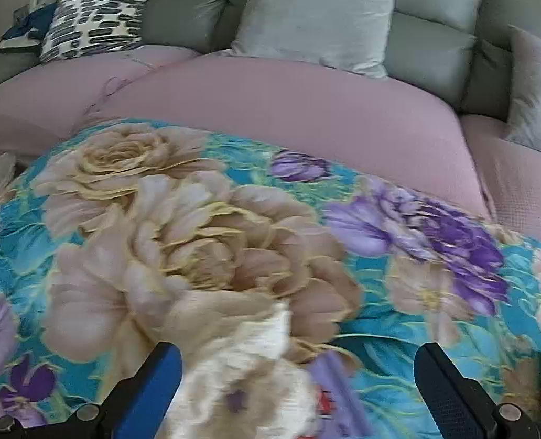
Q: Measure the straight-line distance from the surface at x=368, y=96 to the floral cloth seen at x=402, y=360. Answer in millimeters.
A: It comes to 513 mm.
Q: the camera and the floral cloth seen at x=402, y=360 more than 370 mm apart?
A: No
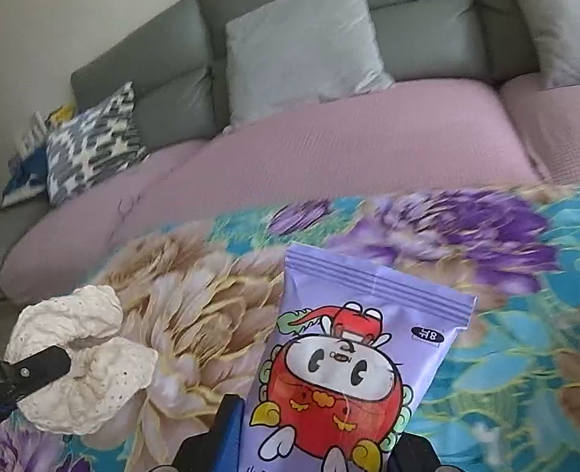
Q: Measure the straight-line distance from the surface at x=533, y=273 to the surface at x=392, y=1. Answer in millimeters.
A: It comes to 854 mm.
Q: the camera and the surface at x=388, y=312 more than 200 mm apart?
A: No
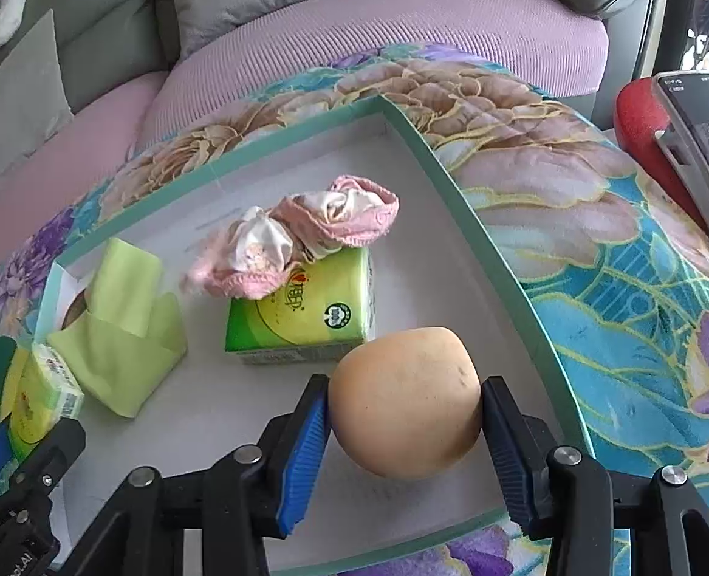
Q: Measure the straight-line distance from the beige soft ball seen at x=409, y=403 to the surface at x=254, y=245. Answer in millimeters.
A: It comes to 78 mm.
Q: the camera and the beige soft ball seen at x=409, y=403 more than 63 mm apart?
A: Yes
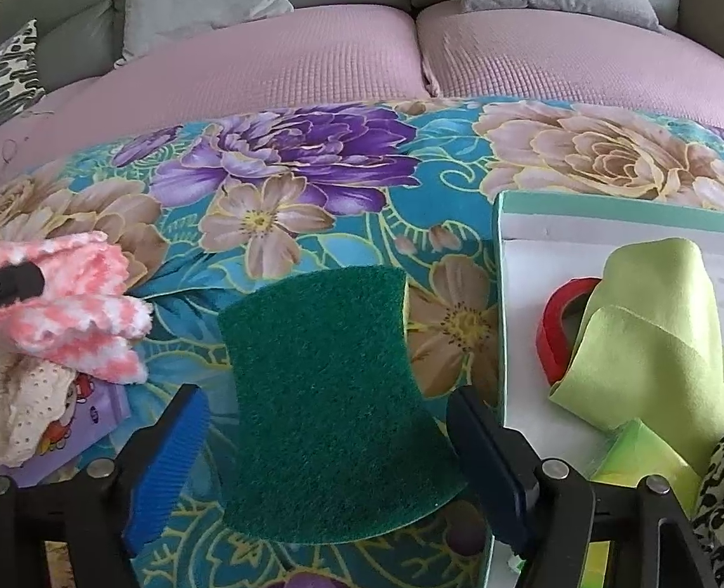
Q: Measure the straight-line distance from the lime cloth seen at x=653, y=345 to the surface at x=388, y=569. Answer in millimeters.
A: It comes to 121 mm.
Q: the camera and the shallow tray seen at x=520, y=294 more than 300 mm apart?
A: No
